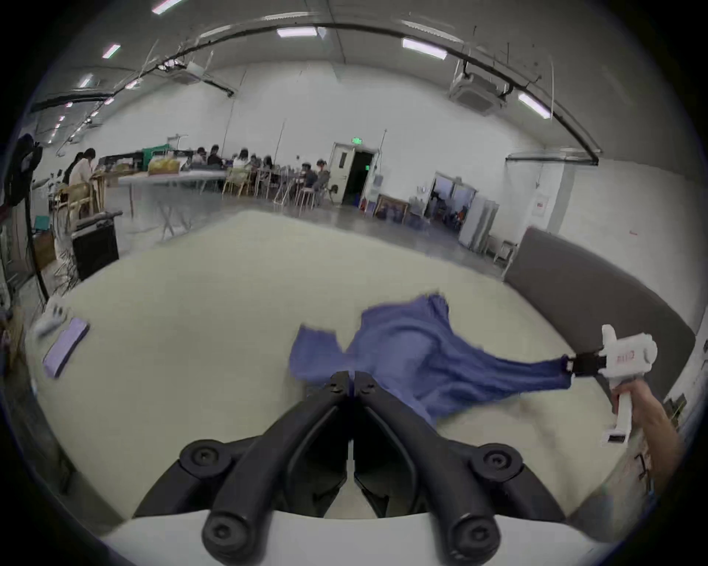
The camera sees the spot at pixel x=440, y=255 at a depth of 417.5 centimetres.
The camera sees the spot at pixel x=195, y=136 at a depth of 556.9 centimetres.
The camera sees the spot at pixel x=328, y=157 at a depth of 624.0 centimetres.
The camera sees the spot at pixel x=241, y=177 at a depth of 414.6 centimetres.
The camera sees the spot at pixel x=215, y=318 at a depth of 37.3 centimetres.
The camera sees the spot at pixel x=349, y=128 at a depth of 573.0 centimetres.
